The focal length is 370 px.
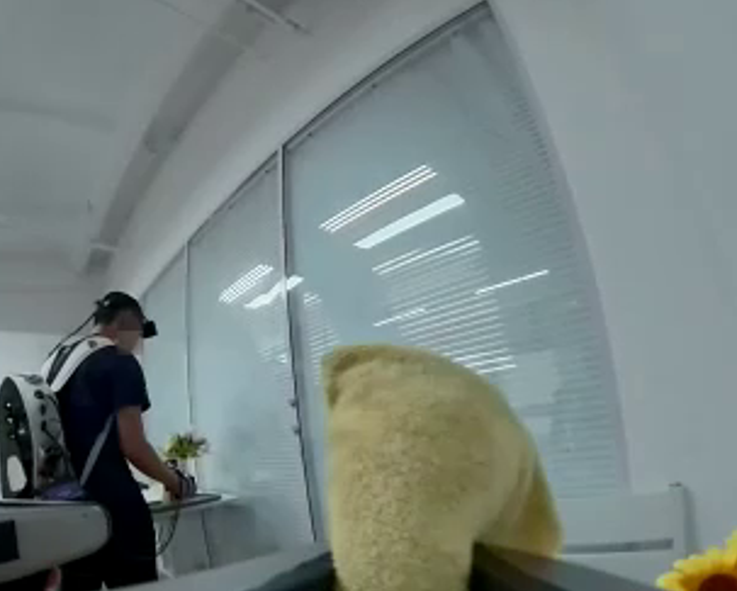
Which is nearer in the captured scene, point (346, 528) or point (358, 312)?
point (346, 528)

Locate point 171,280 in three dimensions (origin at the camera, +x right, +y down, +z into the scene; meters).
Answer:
(-1.403, -0.134, 2.527)

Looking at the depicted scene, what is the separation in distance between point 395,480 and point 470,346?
0.896 meters

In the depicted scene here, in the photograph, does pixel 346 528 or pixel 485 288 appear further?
pixel 485 288

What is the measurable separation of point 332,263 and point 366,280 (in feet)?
0.648

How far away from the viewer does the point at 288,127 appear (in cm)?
173.6

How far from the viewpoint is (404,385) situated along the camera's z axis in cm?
10.3

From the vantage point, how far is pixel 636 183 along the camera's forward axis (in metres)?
0.697

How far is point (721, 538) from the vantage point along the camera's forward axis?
16.30 inches

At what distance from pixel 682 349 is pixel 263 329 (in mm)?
1489

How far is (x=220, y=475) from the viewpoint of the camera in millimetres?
1720

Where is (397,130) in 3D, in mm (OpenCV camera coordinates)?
(94, -588, 1275)

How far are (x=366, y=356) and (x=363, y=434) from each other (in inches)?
1.10

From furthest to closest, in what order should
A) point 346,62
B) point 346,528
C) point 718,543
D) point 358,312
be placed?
point 346,62
point 358,312
point 718,543
point 346,528

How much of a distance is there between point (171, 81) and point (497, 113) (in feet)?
7.814

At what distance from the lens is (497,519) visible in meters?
0.087

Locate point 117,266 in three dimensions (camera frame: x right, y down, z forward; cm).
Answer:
(-278.7, -39.9, 380.2)

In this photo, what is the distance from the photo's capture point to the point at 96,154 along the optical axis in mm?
2774

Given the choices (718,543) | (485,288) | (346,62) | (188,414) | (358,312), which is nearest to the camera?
(718,543)

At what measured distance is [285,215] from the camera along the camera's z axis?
64.16 inches

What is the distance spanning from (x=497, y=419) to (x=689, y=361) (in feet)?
2.471

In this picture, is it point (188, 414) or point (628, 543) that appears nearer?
point (628, 543)

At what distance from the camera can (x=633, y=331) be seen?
0.646m
